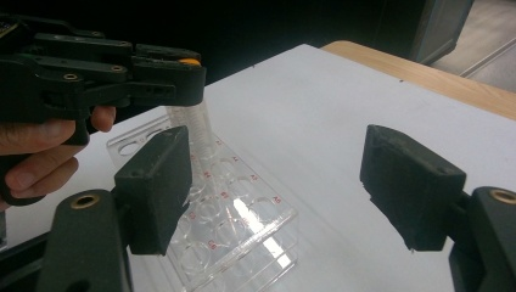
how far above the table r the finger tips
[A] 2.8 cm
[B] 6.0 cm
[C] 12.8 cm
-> C
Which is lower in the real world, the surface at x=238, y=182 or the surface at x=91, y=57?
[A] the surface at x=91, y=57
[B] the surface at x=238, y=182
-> B
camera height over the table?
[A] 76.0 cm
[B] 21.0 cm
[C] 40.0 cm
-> B
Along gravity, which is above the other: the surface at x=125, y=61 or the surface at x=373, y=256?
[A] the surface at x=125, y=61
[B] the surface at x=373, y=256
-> A
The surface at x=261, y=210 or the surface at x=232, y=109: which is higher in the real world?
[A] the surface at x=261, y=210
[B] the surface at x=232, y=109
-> A
